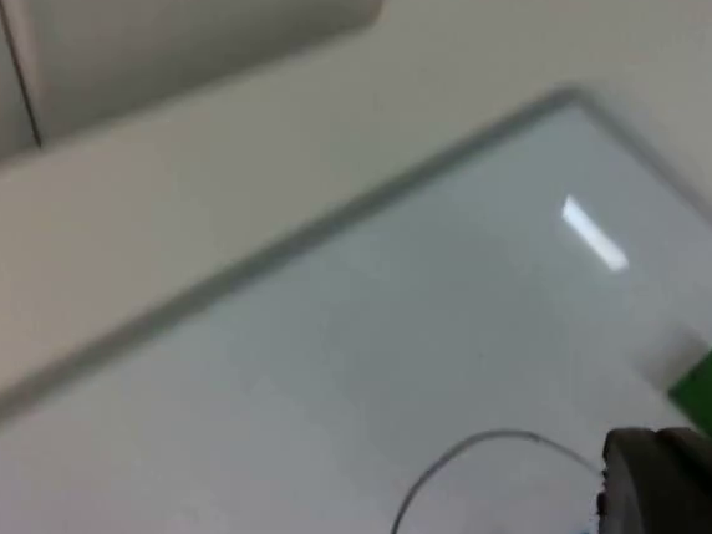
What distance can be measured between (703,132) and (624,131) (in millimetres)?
63

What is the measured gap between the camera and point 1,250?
16.45 inches

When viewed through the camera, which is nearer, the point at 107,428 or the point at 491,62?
the point at 107,428

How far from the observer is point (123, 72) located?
50.9 centimetres

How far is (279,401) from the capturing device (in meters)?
0.39

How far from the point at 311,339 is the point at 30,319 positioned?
0.478 ft

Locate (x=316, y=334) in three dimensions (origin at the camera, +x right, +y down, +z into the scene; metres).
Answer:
(-0.021, 0.036, 0.413)

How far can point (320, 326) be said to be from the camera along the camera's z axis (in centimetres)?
41.5

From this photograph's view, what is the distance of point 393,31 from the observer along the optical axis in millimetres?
569

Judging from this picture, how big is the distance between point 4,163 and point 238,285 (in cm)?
19.6

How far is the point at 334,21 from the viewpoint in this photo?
599 mm

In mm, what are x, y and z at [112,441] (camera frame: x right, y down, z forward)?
(-116, 83, 367)

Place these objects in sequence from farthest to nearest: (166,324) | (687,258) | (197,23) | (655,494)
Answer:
1. (197,23)
2. (687,258)
3. (166,324)
4. (655,494)

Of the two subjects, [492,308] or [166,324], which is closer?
[166,324]

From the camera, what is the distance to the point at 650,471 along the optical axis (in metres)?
0.10

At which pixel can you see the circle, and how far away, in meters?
[474,441], 0.391 meters

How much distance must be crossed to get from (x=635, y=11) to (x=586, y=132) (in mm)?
161

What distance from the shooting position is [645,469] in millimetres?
102
